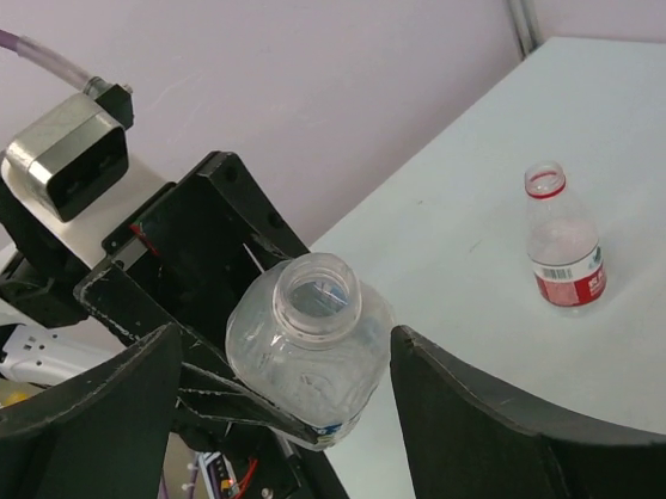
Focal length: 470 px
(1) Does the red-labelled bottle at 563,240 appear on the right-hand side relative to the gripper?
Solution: yes
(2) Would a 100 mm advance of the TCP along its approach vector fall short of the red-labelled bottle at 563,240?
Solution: yes
